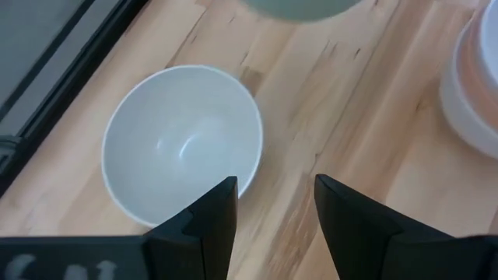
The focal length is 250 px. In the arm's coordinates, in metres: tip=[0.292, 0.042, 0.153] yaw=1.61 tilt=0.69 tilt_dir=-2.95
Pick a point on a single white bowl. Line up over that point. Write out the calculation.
Single white bowl: pixel (183, 148)
Spot straight below the gripper: (281, 211)
Offset right in the image ≈ -0.108 m
Offset up in the image ≈ 0.070 m
Image right, in the arm's axes = (cos(yaw), sin(yaw)) = (cos(1.61), sin(1.61)) = (-0.039, 0.999)
Image up, in the arm's axes = (-sin(yaw), cos(yaw)) = (-0.999, -0.039)
Move = offset right · image right + offset up · image up = -0.108 · (-0.039, 0.999) + 0.070 · (-0.999, -0.039) = (-0.066, -0.111) m
New position = tip + move = (0.292, 0.042) + (-0.066, -0.111) = (0.226, -0.069) m
Distance to move = √((-0.066)² + (-0.111)²) = 0.129 m
Already lined up (within 0.02 m)? 0.129 ≥ 0.02, so no
